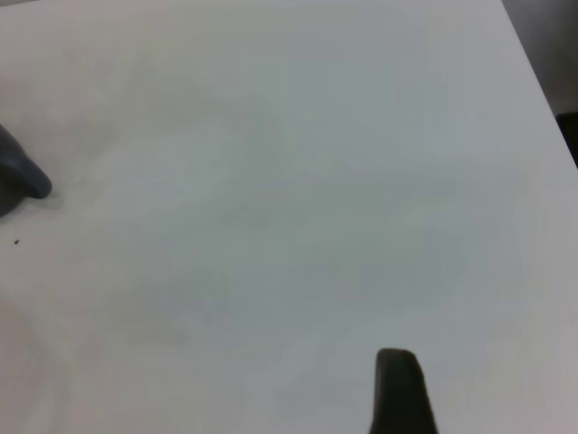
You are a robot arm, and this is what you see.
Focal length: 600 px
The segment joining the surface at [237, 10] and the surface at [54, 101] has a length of 0.22 m.
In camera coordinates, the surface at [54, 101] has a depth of 0.63 m.
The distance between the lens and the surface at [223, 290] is 0.50 m.
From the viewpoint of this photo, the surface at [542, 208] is 0.52 m away.
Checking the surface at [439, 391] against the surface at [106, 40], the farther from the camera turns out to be the surface at [106, 40].
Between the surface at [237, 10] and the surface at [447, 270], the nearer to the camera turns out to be the surface at [447, 270].
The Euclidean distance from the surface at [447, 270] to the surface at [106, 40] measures 0.44 m.
